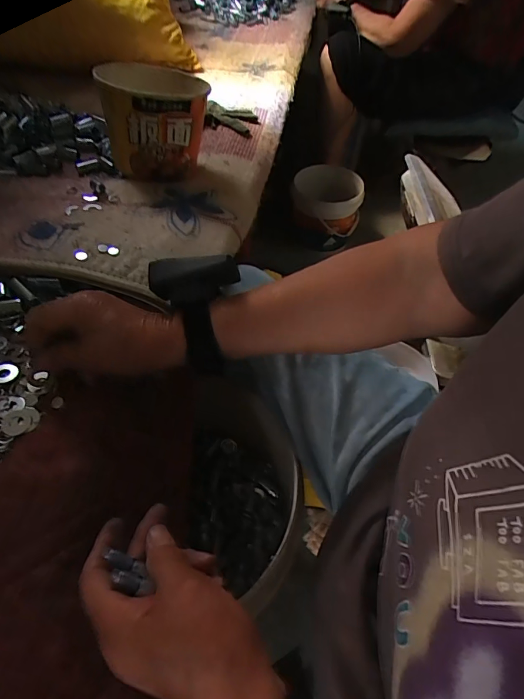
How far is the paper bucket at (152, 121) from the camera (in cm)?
55.3
